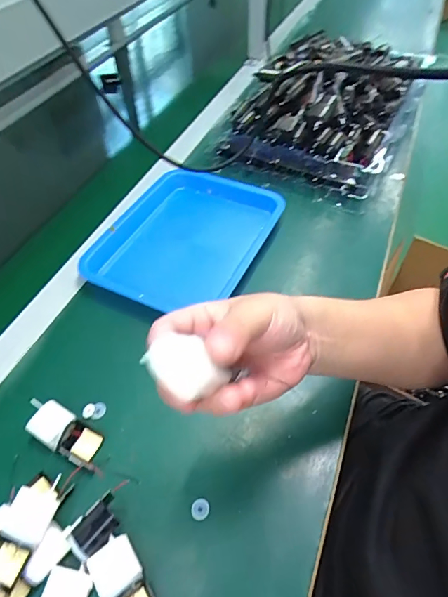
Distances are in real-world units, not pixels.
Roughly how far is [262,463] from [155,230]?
0.397 m

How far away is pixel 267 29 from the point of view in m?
1.109

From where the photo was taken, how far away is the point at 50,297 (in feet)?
1.854

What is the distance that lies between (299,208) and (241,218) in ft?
0.332

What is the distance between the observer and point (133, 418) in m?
0.453

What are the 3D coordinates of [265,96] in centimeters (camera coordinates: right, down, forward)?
(7.8, -38.6, 75.3)

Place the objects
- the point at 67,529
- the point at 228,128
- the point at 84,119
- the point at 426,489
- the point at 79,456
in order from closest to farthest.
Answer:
the point at 426,489, the point at 67,529, the point at 79,456, the point at 228,128, the point at 84,119

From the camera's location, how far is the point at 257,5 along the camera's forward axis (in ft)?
3.138

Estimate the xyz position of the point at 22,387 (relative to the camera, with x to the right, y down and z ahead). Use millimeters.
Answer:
(-258, 114, 504)

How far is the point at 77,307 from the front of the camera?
540 millimetres

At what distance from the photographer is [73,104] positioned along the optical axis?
95.2 centimetres

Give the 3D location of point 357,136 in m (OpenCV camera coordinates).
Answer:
(0.224, -0.273, 0.664)

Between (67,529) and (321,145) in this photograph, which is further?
(321,145)

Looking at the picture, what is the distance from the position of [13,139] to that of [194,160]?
568mm

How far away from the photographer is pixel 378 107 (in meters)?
0.721

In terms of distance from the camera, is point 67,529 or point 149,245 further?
point 149,245

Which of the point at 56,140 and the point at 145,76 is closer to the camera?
the point at 56,140

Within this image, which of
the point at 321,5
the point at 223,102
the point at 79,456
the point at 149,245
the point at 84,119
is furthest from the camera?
the point at 321,5

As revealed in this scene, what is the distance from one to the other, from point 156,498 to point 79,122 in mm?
986

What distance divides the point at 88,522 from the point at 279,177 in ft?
1.912

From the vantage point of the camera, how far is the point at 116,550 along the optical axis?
1.150ft

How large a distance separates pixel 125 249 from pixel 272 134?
0.320 metres

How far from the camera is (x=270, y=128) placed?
0.677 meters
